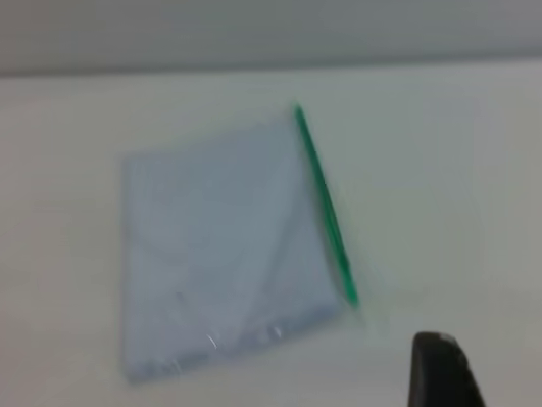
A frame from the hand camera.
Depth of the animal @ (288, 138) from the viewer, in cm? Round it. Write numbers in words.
no animal visible
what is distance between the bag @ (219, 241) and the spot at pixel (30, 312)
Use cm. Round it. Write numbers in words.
eighteen centimetres
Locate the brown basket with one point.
not in frame
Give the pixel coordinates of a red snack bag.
no red snack bag in view
